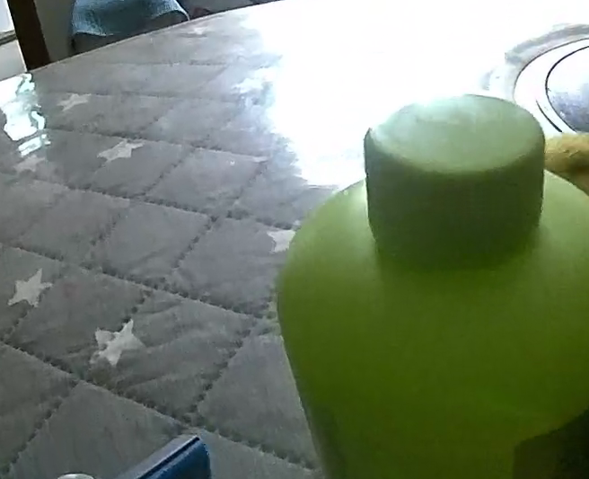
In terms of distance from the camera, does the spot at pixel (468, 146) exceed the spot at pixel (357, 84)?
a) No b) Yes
a
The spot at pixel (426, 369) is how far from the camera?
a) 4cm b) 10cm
b
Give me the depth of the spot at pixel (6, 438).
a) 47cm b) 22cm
b
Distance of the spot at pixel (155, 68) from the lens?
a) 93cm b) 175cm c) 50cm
c
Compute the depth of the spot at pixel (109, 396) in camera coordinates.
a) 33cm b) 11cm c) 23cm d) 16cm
c
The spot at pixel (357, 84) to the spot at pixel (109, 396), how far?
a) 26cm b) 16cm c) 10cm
a
